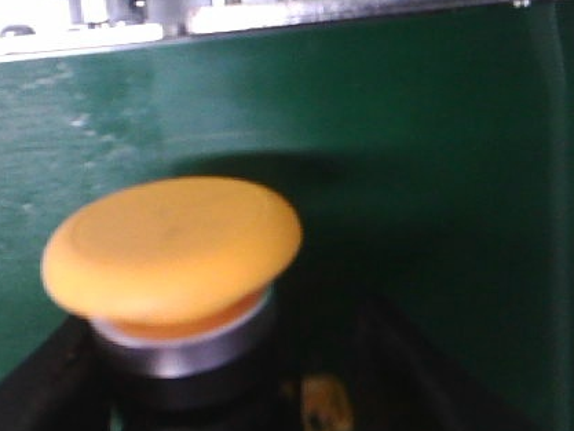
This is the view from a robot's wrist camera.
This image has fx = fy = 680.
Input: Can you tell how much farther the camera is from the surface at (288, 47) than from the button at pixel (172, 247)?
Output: 1.4 in
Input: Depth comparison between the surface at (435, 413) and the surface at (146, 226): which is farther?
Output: the surface at (146, 226)
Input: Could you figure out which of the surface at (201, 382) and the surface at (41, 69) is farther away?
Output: the surface at (41, 69)
